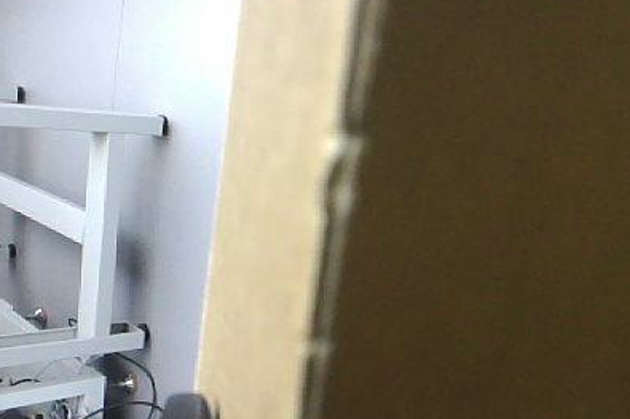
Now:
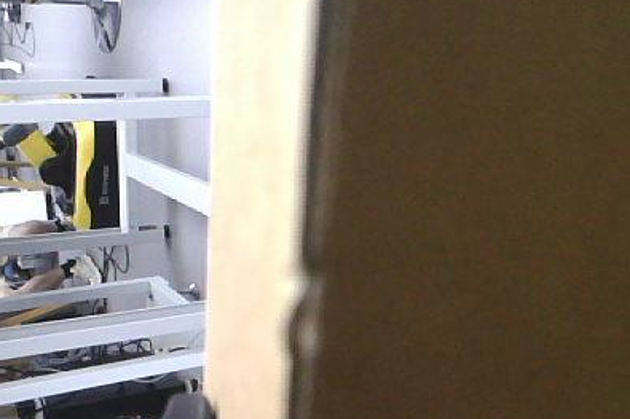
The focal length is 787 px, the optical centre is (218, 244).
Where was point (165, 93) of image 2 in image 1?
[19, 101]
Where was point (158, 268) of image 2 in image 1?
[0, 290]
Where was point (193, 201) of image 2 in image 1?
[50, 219]
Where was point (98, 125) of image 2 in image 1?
out of view
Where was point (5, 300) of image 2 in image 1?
out of view
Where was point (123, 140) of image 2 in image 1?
out of view
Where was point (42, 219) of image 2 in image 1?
out of view
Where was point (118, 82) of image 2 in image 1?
out of view
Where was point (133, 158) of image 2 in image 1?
out of view
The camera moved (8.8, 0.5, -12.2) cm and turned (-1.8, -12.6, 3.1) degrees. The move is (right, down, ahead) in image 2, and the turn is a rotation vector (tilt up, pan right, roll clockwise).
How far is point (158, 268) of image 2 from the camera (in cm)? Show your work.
Same point in image 1: (0, 290)
Lens distortion: small
With the camera's turn undone = (0, 290) rotated by (1.8, 12.6, -3.1) degrees = (180, 271)
Disparity in x = 180 - 158 = 22 px
Pixels from centre = 180 - 218 = -38 px
Depth = (focal length * move right - pixels from centre * move ahead) / disparity = (787 * 8.8 - (-38) * (-12.2)) / 22 = (6925.6 - 463.6) / 22 = 6462 / 22 = 293.7 cm
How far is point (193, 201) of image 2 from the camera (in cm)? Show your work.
Same point in image 1: (50, 219)
Lens distortion: small
With the camera's turn undone = (50, 219) rotated by (1.8, 12.6, -3.1) degrees = (224, 199)
Disparity in x = 224 - 193 = 31 px
Pixels from centre = 224 - 218 = 6 px
Depth = (focal length * move right - pixels from centre * move ahead) / disparity = (787 * 8.8 - 6 * (-12.2)) / 31 = (6925.6 - (-73.2)) / 31 = 6998.8 / 31 = 225.8 cm
